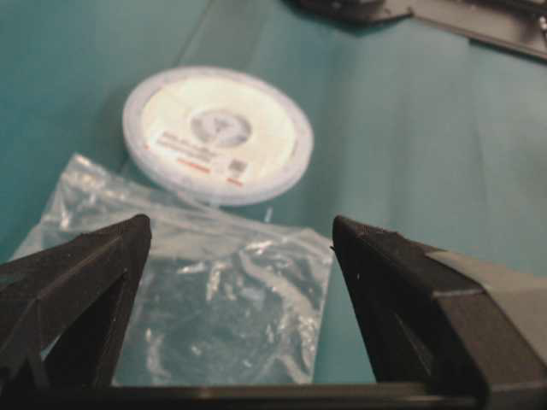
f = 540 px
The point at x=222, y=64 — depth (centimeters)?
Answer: 52 centimeters
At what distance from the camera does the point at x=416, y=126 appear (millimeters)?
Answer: 520 millimeters
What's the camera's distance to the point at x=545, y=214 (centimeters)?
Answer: 48 centimeters
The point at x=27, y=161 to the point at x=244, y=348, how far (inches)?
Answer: 8 inches
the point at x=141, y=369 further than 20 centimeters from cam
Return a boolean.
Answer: true
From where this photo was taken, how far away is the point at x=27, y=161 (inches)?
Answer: 16 inches
